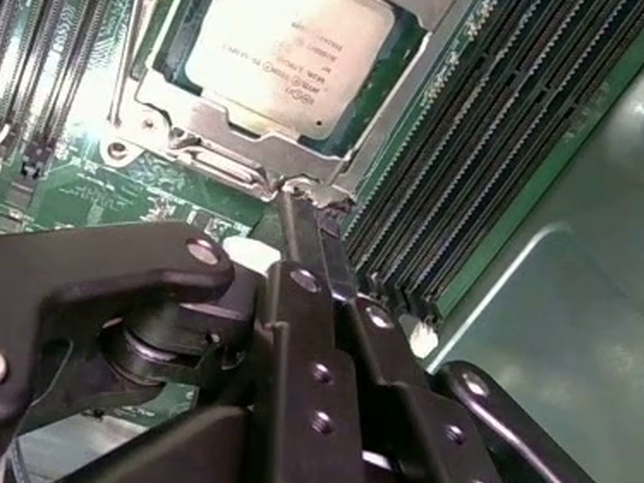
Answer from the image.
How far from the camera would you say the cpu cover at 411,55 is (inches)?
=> 7.2 inches.
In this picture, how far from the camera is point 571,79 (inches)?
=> 7.6 inches.
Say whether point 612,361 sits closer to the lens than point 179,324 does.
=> No.
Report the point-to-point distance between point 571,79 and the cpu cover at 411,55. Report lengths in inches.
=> 1.8 inches.
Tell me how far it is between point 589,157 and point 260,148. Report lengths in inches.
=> 3.7 inches.
